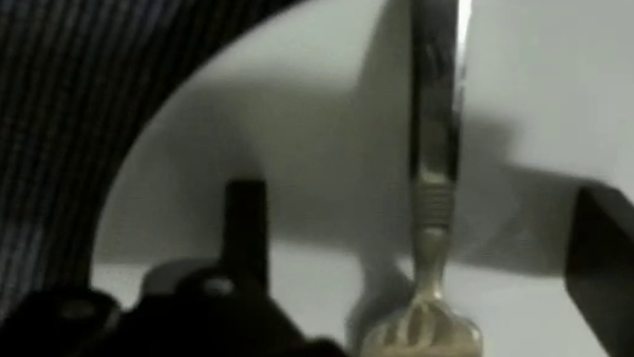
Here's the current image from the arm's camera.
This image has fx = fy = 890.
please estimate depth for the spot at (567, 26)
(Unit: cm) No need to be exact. about 15 cm
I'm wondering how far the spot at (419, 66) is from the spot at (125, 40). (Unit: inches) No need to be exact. about 2 in
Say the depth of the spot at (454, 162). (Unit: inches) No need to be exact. about 6 in
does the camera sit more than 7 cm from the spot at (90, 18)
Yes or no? yes
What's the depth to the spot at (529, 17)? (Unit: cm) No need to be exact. about 15 cm
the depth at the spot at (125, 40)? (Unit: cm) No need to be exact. about 16 cm
